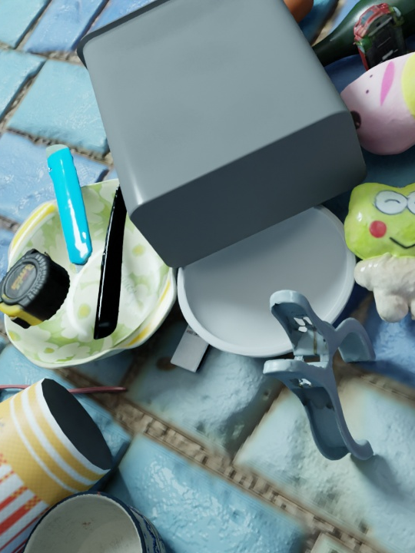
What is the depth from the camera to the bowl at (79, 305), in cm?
66.3
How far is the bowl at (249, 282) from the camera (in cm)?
59.0
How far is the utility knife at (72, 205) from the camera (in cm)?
67.0
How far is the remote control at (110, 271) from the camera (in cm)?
60.7
